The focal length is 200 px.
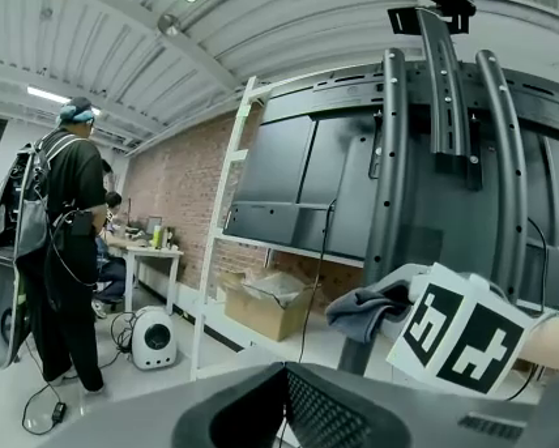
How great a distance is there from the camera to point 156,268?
8.344 feet

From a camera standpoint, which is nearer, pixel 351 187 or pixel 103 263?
pixel 351 187

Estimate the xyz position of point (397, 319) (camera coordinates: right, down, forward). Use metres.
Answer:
(0.140, 0.107, 0.192)

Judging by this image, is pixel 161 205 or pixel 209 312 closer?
pixel 209 312

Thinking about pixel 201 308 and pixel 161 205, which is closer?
pixel 201 308

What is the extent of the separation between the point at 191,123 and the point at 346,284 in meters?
2.99

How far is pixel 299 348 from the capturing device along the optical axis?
0.69 m

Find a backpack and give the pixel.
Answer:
[31,220]

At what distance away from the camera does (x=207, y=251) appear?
101.9cm

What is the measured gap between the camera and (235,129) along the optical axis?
1.08 meters

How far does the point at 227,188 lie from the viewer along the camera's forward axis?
1.04 m

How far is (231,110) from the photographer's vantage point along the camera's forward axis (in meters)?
2.31

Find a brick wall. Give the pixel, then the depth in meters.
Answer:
[175, 183], 2.689 meters

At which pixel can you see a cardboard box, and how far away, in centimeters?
(267, 303), 74.9 centimeters

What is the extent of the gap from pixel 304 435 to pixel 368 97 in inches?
22.38

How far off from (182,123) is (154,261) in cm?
211.0

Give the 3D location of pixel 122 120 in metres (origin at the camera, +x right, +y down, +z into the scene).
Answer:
(-2.929, -2.103, 3.098)

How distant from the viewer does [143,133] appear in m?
3.67

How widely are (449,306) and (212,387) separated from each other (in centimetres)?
14.0

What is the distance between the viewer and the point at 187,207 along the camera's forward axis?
2.39 metres
